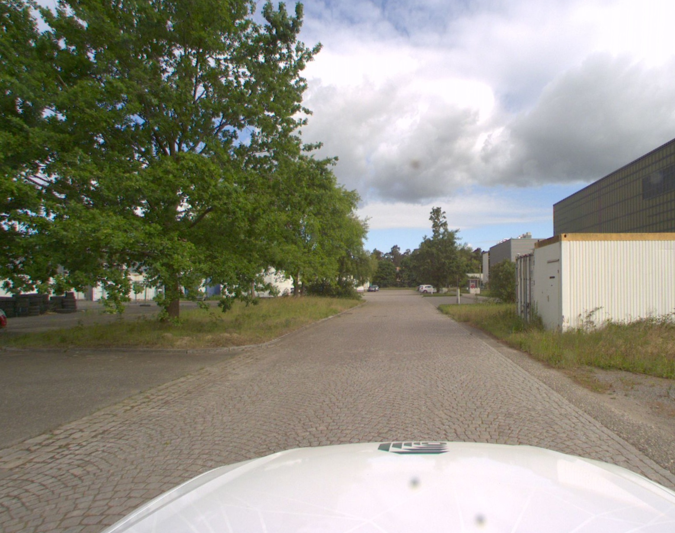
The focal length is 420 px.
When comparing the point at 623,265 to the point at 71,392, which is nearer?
the point at 71,392

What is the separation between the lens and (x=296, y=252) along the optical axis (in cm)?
2785

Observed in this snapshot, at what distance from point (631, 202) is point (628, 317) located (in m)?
24.5

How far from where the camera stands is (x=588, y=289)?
381 inches

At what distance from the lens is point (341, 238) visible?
30363mm

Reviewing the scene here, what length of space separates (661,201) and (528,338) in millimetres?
23386

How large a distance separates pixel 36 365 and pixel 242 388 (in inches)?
219

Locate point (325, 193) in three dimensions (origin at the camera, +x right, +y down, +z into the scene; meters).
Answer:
(-0.26, -2.20, 13.19)

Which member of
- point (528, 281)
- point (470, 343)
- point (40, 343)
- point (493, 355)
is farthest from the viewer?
point (528, 281)

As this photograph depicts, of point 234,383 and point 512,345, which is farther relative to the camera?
point 512,345

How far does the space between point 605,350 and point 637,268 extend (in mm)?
3788

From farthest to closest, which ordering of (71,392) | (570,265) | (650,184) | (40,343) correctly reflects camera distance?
(650,184) > (40,343) > (570,265) > (71,392)

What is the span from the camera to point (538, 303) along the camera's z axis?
1200 cm

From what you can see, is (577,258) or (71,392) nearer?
(71,392)

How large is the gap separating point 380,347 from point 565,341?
457 cm

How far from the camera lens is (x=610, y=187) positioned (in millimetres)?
31601

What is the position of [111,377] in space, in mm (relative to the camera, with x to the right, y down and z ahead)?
(-3977, 2005, 8310)

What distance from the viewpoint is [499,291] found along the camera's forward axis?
1065 inches

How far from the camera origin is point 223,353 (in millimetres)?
11091

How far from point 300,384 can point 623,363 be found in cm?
573

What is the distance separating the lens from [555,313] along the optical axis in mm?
10512

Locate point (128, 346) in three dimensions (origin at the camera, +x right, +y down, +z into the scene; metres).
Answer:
(-5.13, 2.02, 11.56)

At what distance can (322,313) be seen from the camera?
21.7m
